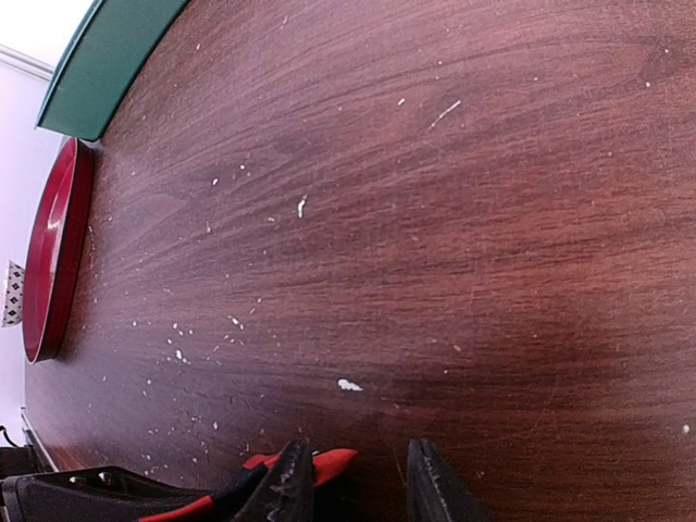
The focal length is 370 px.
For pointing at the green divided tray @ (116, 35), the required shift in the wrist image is up.
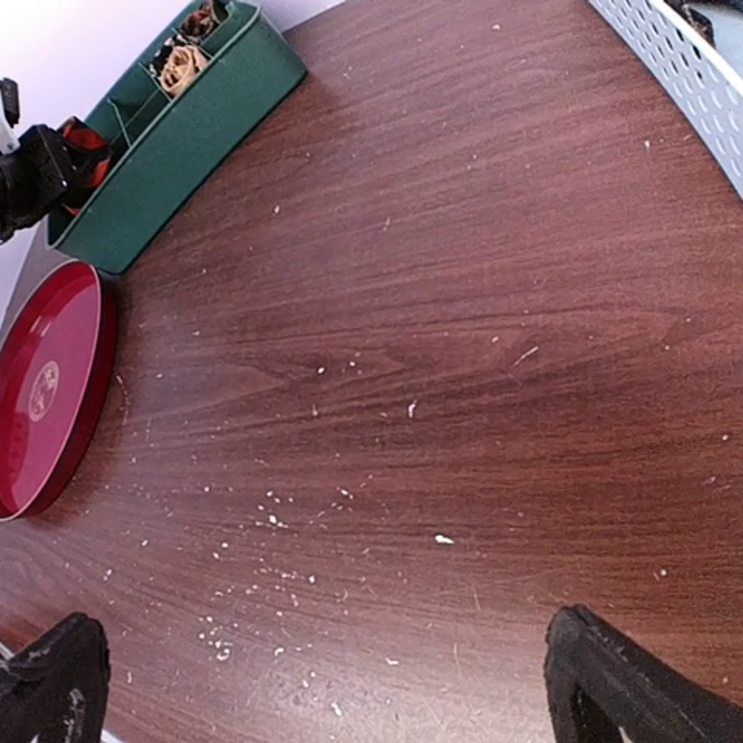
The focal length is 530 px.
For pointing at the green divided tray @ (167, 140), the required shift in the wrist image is up.
